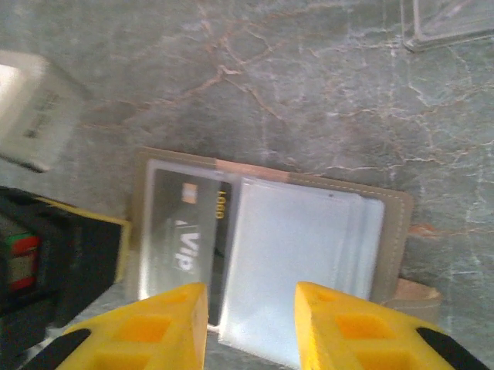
Q1. If I add a logo on one half, which half keeps it off the pale white block at (31, 108), left or right?
A1. right

Q2. With the gripper at the image centre, which of its sides is more likely to bump the flat tan-brown stitched card holder at (397, 225), right or left?
A2. right

Q3. Should a centred tool travel towards or away from the right side of the frame to grab the flat tan-brown stitched card holder at (397, 225)?
A3. towards

